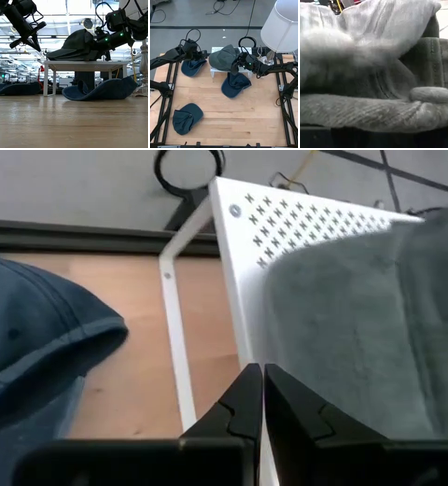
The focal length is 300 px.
Query: Please report the distance between the lens and the hat @ (34, 318).
Result: Approx. 235 mm
Query: Straight-line distance, the hat @ (34, 318) to the spot at (218, 317)?
Result: Approx. 174 mm
Query: So how far away from us is the spot at (35, 461) in this picture?
Result: Approx. 37 mm
